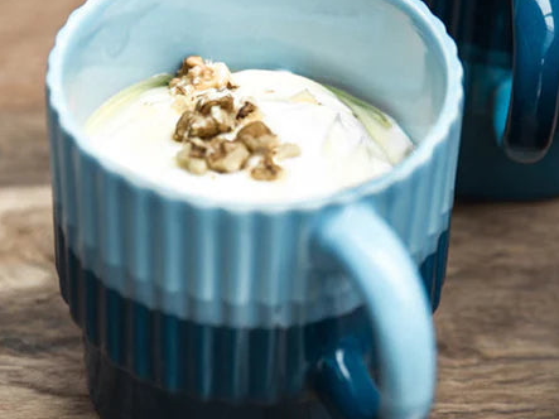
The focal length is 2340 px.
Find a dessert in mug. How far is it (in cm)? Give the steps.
Location: (246, 134)
Opposite edges: (90, 121), (410, 147)
Size in pixels = sqrt((410 - 90)**2 + (147 - 121)**2) = 321 px
Physical size ~ 6.7 cm
Distance = focal length * physical size / size in pixels = 2340 * 6.7 / 321 = 48.8 cm
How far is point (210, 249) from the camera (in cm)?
45.6
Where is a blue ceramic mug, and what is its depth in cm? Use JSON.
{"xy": [255, 275], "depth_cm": 46.0}
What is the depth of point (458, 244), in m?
0.586
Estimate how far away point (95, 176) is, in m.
0.459
